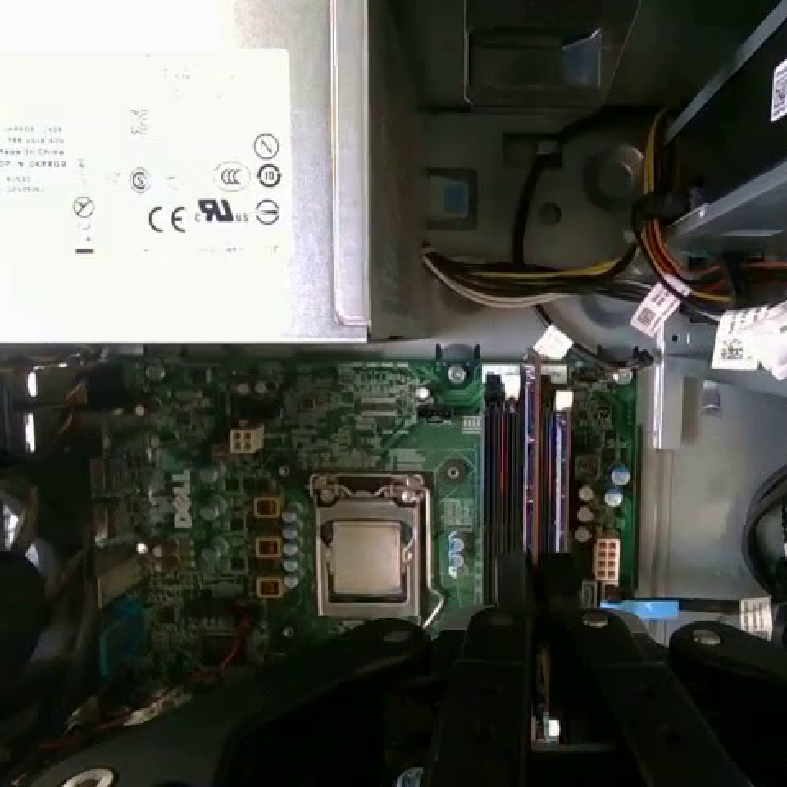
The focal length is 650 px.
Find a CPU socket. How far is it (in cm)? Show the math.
Position in the image: (373, 515)
Edges: (317, 546), (428, 546)
Apparent size = 428 - 317 = 111 px
Real size ≈ 4.9 cm
Depth = focal length · real size / apparent size = 650 · 4.9 / 111 = 28.7 cm
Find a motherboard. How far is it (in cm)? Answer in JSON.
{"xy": [284, 500], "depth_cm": 28.7}
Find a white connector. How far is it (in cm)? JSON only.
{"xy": [245, 441], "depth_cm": 27.6}
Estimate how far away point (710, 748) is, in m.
0.076
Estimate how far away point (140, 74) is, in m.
0.134
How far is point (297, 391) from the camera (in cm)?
28.3
